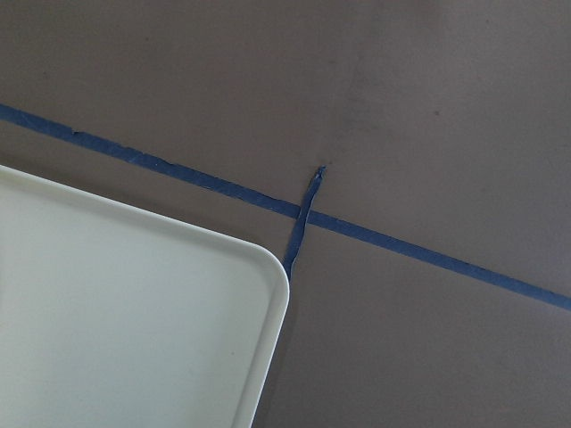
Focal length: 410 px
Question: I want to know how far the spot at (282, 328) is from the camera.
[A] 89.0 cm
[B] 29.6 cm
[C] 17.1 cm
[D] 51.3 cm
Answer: [B] 29.6 cm

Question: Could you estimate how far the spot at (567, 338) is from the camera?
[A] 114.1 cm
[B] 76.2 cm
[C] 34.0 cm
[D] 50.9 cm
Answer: [C] 34.0 cm

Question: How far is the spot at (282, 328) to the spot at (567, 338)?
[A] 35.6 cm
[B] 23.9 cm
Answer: [B] 23.9 cm

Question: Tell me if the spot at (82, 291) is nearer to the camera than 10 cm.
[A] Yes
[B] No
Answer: [B] No

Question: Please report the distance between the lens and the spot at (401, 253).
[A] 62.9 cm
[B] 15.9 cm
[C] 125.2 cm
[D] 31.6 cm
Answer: [D] 31.6 cm

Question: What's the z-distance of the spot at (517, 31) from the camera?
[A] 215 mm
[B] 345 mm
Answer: [B] 345 mm

